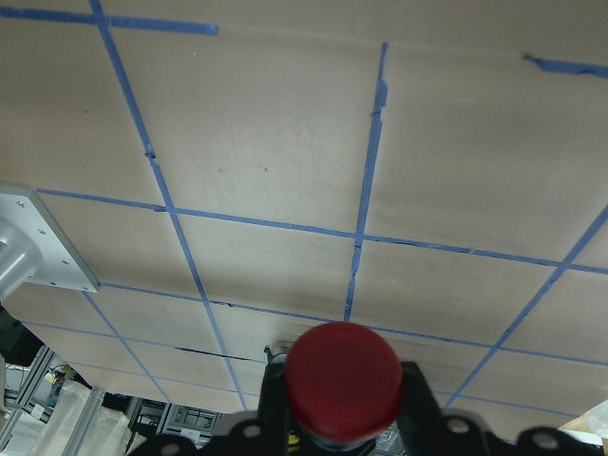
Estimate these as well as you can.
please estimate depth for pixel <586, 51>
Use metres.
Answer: approx. 0.317 m
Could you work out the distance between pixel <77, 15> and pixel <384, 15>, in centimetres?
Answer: approx. 25.5 cm
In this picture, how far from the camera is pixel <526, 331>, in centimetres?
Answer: approx. 63.9 cm
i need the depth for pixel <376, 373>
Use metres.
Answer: approx. 0.136 m
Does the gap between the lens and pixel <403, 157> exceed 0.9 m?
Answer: no
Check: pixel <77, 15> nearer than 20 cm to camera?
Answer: no
